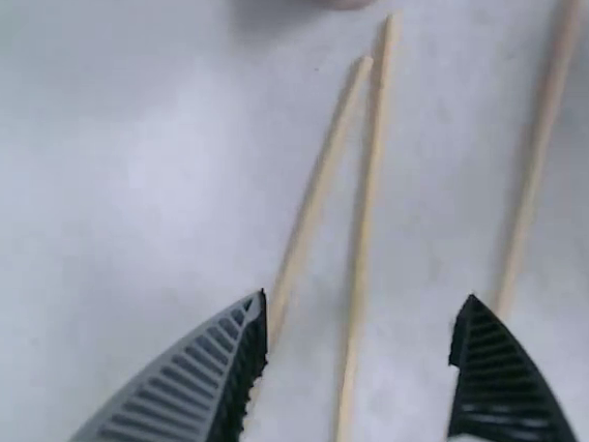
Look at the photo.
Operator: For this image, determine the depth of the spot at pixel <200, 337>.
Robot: Its depth is about 0.106 meters.
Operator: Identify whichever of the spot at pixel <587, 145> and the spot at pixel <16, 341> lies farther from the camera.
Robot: Looks like the spot at pixel <16, 341>.
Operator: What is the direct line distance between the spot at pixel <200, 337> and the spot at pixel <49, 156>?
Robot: Just about 0.141 meters.
